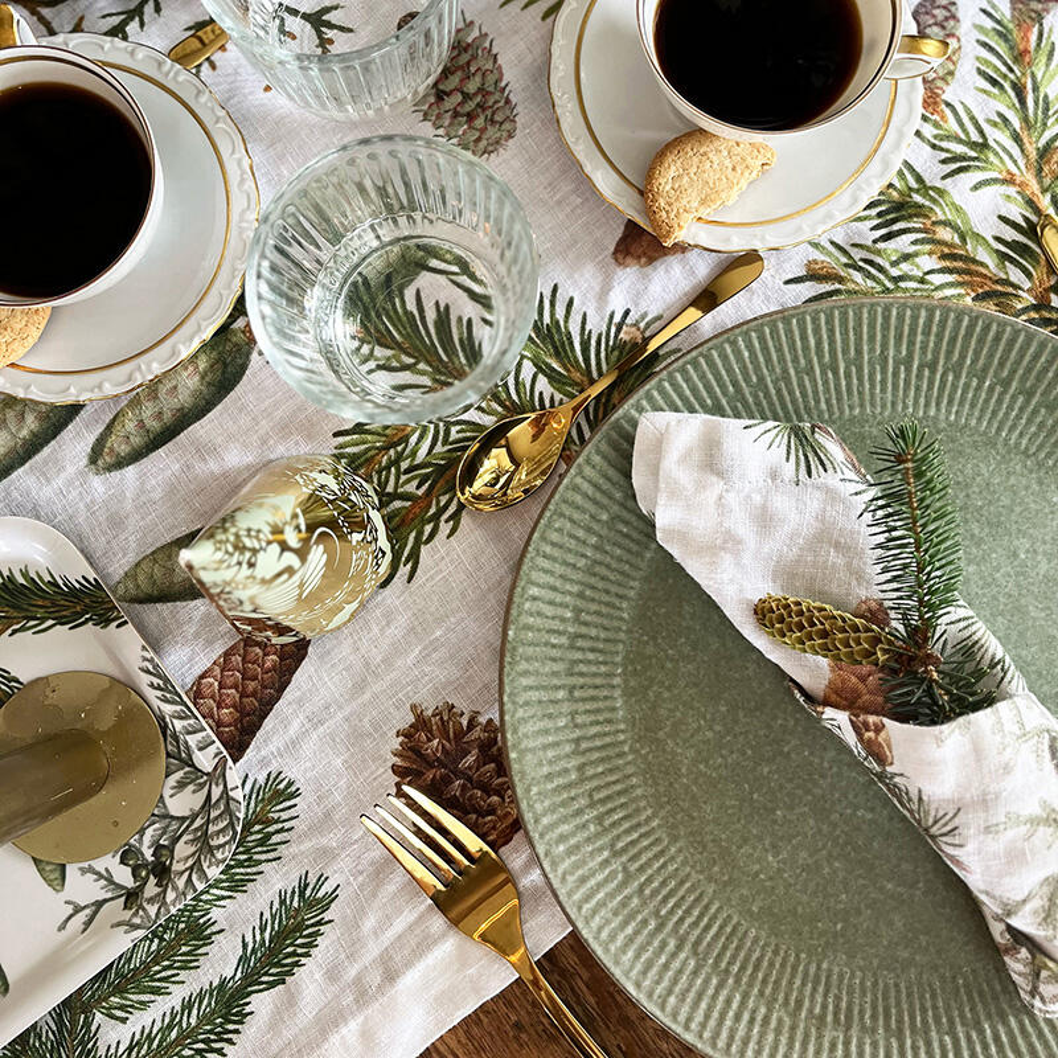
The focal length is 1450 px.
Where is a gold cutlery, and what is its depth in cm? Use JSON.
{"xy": [548, 430], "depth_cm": 45.4}
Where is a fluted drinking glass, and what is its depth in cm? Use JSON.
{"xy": [392, 279], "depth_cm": 46.1}
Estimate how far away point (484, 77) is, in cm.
46.2
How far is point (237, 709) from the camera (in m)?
0.463
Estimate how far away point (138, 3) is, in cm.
46.1
